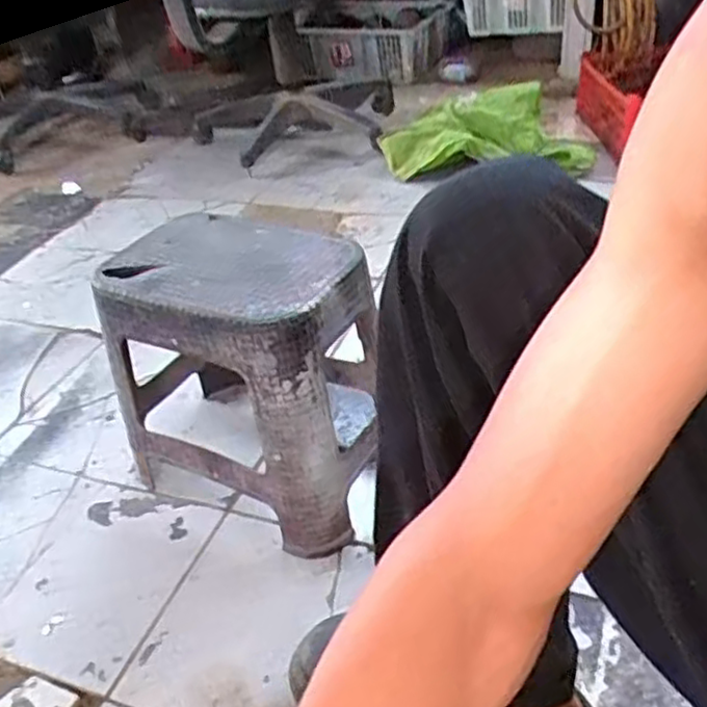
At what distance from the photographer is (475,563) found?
297 millimetres

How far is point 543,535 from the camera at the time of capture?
0.288 metres

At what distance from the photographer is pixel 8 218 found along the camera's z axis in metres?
1.646

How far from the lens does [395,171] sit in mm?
1638

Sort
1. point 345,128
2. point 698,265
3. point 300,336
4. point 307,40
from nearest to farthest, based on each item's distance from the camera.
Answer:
point 698,265 → point 300,336 → point 345,128 → point 307,40

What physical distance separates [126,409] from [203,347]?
0.195 metres

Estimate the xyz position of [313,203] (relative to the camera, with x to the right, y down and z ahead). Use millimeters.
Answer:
(-85, -319, 1577)

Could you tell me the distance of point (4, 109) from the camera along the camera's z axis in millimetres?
2017

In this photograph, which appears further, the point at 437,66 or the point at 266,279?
the point at 437,66

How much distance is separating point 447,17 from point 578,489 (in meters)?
2.302

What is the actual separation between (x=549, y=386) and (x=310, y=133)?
1.615 metres

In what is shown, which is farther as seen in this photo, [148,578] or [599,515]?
[148,578]

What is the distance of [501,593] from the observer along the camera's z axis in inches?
11.76

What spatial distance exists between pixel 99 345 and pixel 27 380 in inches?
4.82

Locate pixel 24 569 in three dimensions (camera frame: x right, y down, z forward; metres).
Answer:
(-0.383, 0.251, 0.863)

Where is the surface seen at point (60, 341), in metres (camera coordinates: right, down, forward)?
(-0.496, -0.020, 1.258)

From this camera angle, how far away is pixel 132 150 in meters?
1.917

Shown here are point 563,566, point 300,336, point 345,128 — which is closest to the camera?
point 563,566

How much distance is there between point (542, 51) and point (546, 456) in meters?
2.017

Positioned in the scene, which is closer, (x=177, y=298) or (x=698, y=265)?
(x=698, y=265)

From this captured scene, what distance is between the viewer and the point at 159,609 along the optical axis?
2.636 feet

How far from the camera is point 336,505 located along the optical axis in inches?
32.76

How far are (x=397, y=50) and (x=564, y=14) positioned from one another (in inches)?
18.78
